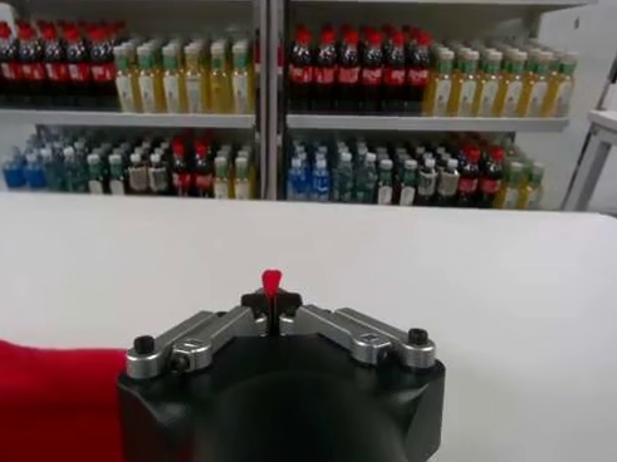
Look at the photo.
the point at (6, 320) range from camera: 1 ft
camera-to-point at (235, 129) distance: 5 ft
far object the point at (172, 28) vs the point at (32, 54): The point at (172, 28)
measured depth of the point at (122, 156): 5 ft
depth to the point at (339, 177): 5 ft
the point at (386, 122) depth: 4 ft
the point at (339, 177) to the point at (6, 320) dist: 4 ft
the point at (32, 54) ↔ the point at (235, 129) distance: 2 ft
